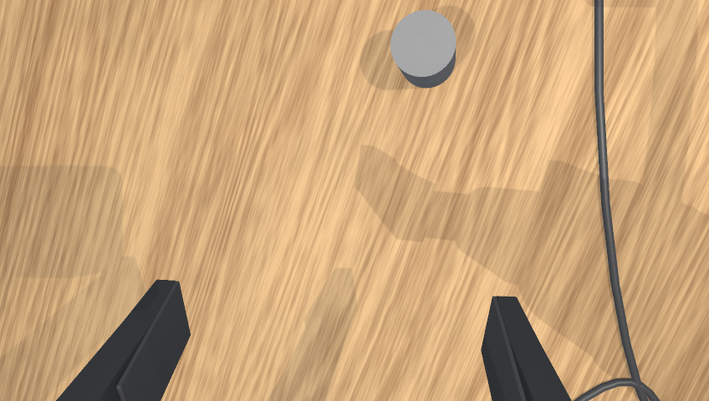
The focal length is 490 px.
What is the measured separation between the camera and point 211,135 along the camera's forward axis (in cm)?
30.9

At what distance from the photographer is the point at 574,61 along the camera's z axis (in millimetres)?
263

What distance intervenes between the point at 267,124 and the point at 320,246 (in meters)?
0.083

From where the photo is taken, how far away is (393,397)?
0.303 metres

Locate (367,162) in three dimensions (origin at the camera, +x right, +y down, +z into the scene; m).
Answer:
(0.008, -0.023, 0.291)

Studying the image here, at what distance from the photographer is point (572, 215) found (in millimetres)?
271

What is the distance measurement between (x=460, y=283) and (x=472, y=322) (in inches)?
0.97

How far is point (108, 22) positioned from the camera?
0.316 meters

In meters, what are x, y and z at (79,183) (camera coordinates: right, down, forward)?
(-0.188, -0.012, 0.332)

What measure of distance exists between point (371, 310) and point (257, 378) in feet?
0.301

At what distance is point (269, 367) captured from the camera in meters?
0.318

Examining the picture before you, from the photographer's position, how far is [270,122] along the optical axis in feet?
0.986

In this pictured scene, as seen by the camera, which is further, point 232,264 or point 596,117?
point 232,264

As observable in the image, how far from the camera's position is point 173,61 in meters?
0.309

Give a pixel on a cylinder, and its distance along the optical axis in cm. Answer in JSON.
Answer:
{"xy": [424, 48], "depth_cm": 23.5}

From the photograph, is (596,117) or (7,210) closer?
(596,117)

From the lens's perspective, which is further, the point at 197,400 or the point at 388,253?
the point at 197,400

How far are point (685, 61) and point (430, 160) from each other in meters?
0.140
